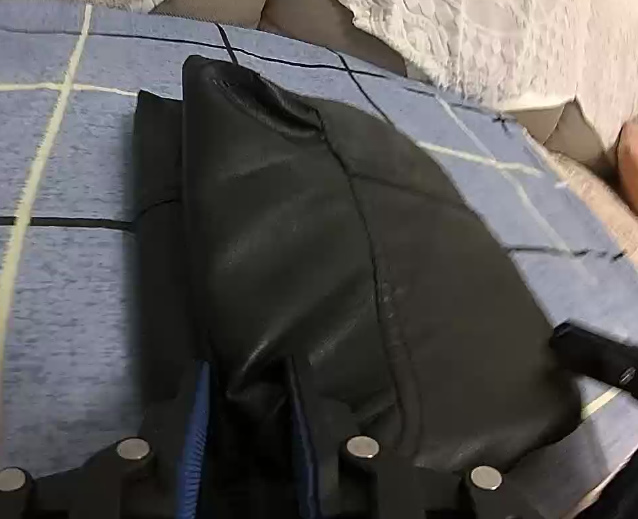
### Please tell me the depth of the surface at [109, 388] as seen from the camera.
5.2 in

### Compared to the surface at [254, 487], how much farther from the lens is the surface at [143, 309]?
2.1 in

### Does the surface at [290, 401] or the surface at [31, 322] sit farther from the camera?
the surface at [31, 322]

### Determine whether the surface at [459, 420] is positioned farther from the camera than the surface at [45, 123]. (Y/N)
N

